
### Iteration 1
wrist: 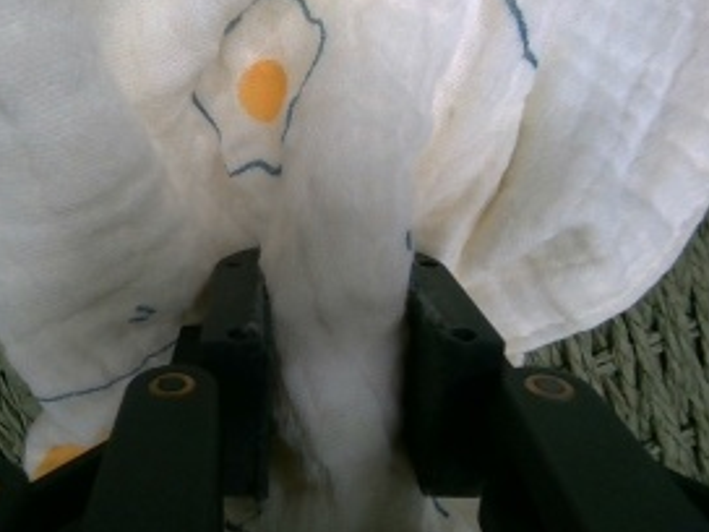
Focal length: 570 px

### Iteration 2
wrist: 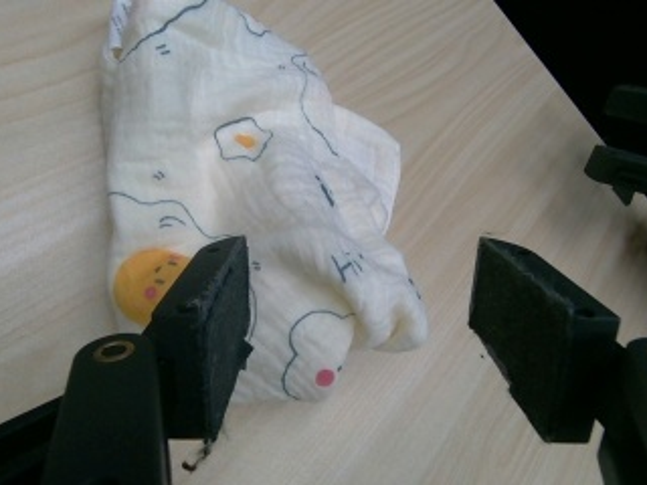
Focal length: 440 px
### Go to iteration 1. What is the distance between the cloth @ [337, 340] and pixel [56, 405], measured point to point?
0.049 meters

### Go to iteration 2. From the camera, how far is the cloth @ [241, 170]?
0.190 meters

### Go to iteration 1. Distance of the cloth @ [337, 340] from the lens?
0.087 meters

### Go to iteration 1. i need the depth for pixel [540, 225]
0.109 meters

